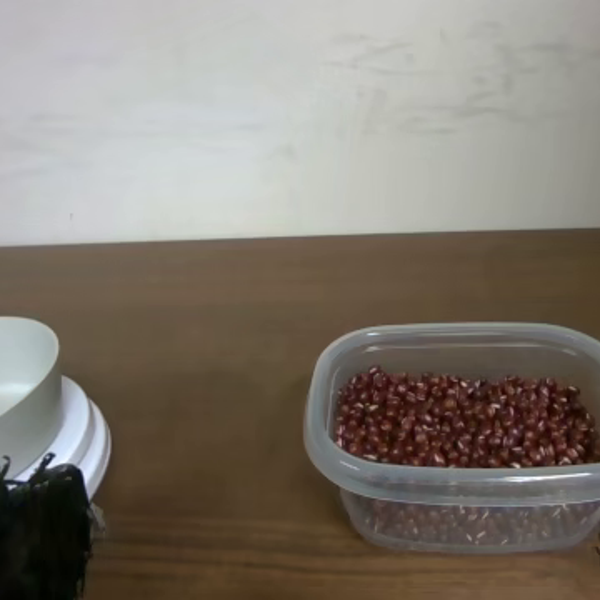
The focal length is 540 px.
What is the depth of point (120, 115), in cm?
57.0
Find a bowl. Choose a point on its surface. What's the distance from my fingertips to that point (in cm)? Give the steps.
Where the fingertips would meet: pixel (354, 498), depth ≈ 9.5 cm
Bowl: pixel (465, 510), depth ≈ 23.5 cm
Ahead = object depth − fingertip depth = 23.5 − 9.5 = 14.0 cm
Right of the fingertips ≈ 4.8 cm
Down from the fingertips ≈ 5.7 cm
Distance = √(ahead² + right² + down²) = √(14.0² + 4.8² + 5.7²) = 15.9 cm
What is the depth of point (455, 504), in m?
0.219
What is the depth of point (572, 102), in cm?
54.8
